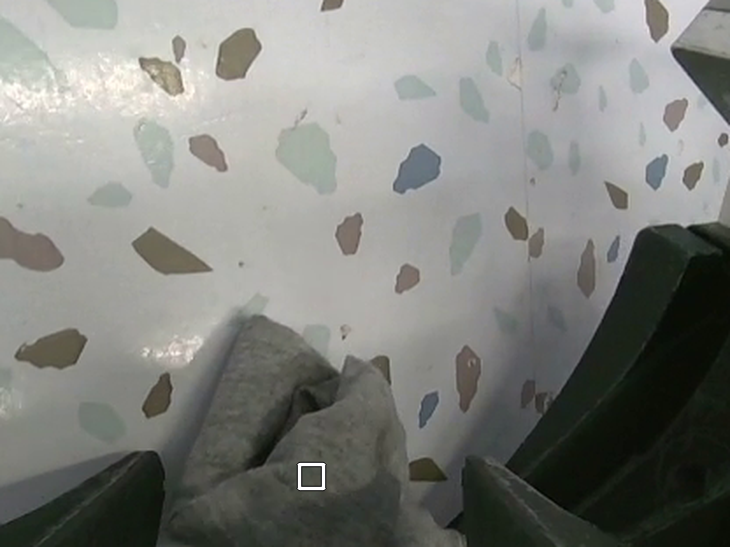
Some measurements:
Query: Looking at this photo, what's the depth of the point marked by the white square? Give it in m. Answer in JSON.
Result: {"estimate_m": 0.147}
